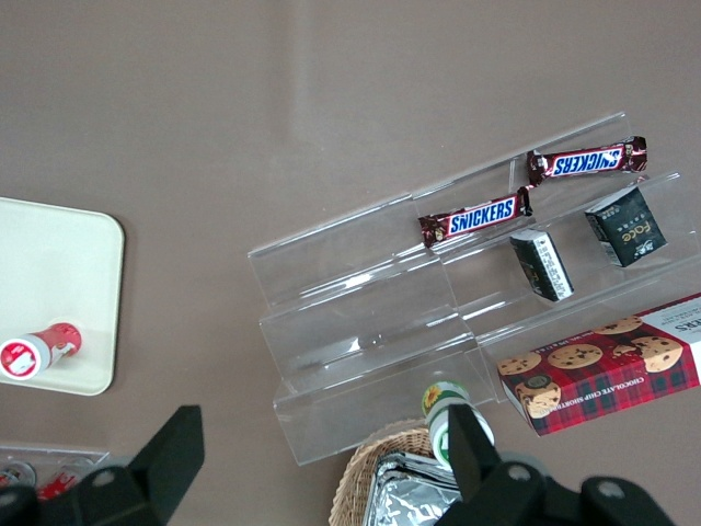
Query: Say the depth of pixel (540, 205).
Result: 0.561 m.
Query: Estimate depth: pixel (556, 354).
Result: 0.457 m.
Query: Determine whether pixel (323, 424) or pixel (152, 332) is closer to the camera.
Result: Pixel (323, 424).
Query: I want to know how far pixel (494, 103) is from the camera.
Result: 0.563 m.
Query: How much is the distance from pixel (331, 294) to pixel (152, 332)?
Result: 0.253 m.
Query: At what distance from the camera does pixel (331, 294) appear?
Result: 0.581 m.
Query: How far is pixel (117, 379) from me, looking through this camera?
Result: 0.608 m.
